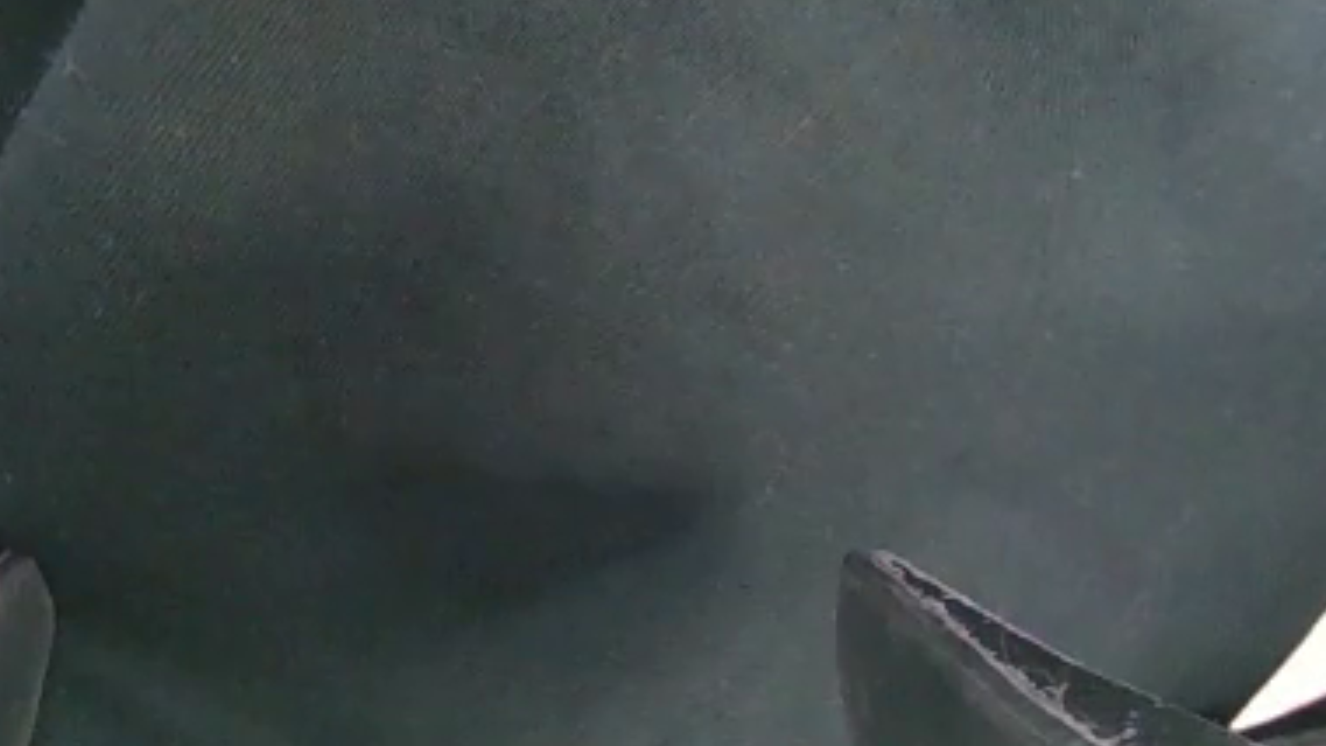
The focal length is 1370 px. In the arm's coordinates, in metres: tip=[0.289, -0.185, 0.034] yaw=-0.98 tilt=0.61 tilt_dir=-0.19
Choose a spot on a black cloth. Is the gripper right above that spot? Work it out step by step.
Black cloth: pixel (575, 71)
Spot straight below the gripper: (410, 551)
Error right in the image ≈ 0.017 m
Error up in the image ≈ 0.054 m
Image right, in the arm's axes = (cos(yaw), sin(yaw)) = (cos(-0.98), sin(-0.98)) = (0.557, -0.830)
Image up, in the arm's axes = (-sin(yaw), cos(yaw)) = (0.830, 0.557)
Move = error right × image right + error up × image up = 0.017 × (0.557, -0.830) + 0.054 × (0.830, 0.557) = (0.054, 0.016) m
Target = tip + move = (0.289, -0.185) + (0.054, 0.016) = (0.343, -0.169) m
Distance to move = √(0.054² + 0.016²) = 0.056 m
Lined up (within 0.02 m)? 0.056 ≥ 0.02, so no
